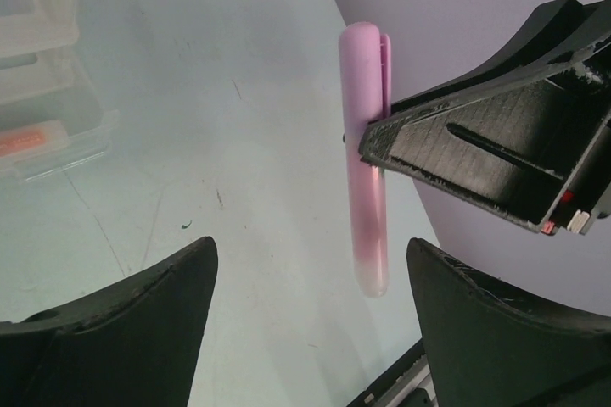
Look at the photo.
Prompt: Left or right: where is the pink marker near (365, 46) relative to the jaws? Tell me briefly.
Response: The pink marker near (365, 46) is positioned to the gripper's right.

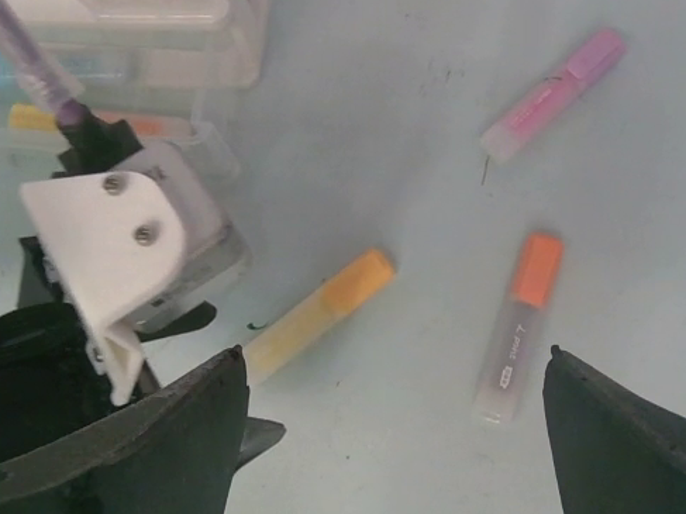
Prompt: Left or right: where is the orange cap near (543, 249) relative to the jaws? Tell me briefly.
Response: The orange cap near (543, 249) is positioned to the gripper's right.

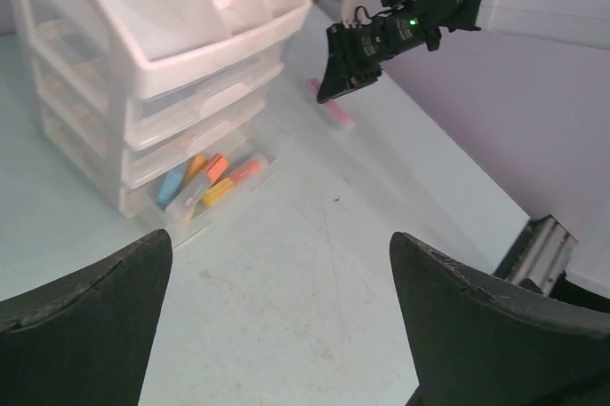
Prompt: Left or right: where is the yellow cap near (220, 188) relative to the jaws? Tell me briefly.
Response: The yellow cap near (220, 188) is positioned to the gripper's left.

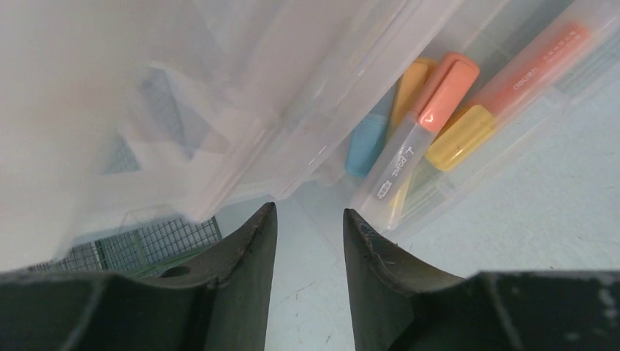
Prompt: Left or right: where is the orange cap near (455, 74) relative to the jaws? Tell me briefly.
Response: The orange cap near (455, 74) is positioned to the gripper's right.

